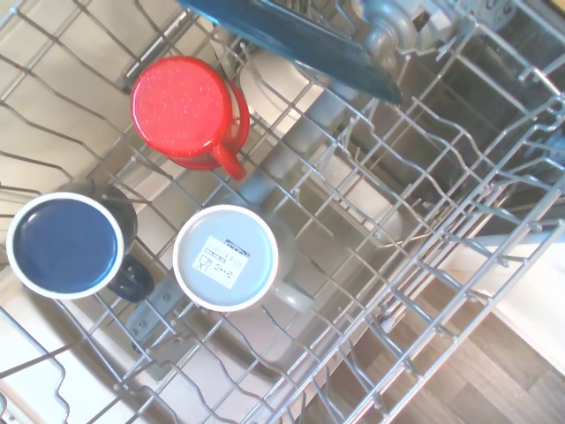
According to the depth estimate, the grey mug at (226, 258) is 374 mm from the camera.
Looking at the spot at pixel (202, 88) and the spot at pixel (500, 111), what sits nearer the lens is the spot at pixel (202, 88).
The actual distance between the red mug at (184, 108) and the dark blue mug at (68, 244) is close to 137 mm.
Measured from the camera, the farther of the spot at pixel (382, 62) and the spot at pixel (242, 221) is the spot at pixel (382, 62).
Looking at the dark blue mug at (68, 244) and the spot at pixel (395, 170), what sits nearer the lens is the dark blue mug at (68, 244).
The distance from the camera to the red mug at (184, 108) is 417 mm.
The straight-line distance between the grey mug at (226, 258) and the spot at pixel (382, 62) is 211 mm.
